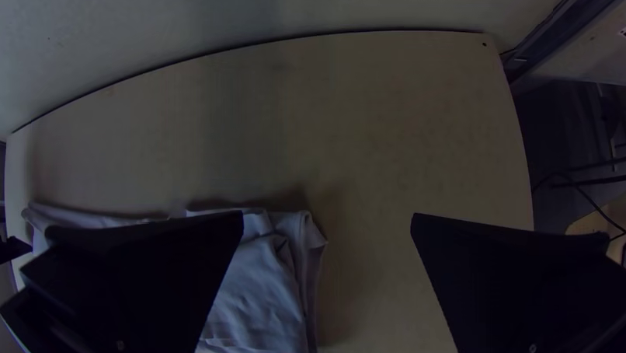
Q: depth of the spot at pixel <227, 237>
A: ~0.094 m
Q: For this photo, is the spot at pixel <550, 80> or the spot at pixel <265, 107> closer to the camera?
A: the spot at pixel <265, 107>
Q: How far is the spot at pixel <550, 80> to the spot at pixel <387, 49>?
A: ~0.523 m
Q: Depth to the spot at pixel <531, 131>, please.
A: ~0.471 m
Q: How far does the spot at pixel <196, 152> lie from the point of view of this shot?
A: ~0.304 m
